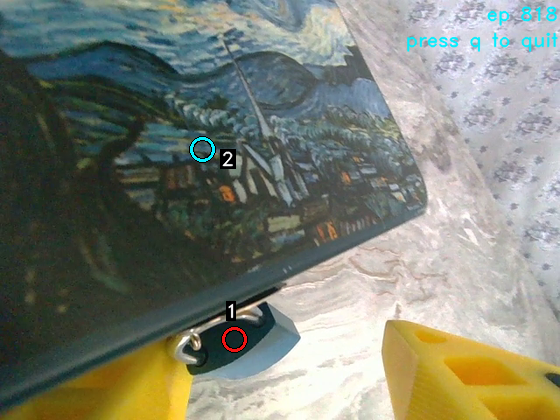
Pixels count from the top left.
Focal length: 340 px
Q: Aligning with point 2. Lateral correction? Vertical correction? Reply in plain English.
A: Go 16 mm left and 55 mm up.
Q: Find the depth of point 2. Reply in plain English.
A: 61 mm or so.
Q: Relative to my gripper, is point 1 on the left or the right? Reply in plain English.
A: left
